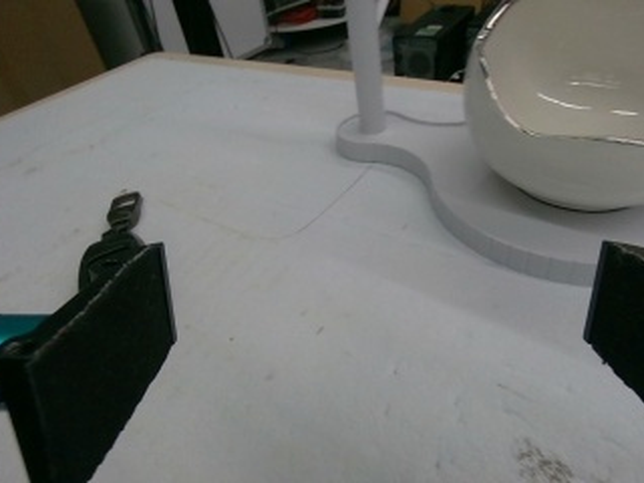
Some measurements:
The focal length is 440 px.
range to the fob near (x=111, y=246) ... 0.26 metres
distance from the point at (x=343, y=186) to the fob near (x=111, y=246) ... 0.15 metres
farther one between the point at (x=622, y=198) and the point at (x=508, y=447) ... The point at (x=622, y=198)
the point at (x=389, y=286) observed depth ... 0.23 metres
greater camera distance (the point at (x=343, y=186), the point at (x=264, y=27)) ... The point at (x=264, y=27)
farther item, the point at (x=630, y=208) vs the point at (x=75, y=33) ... The point at (x=75, y=33)
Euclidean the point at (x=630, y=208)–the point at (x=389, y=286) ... 0.14 metres
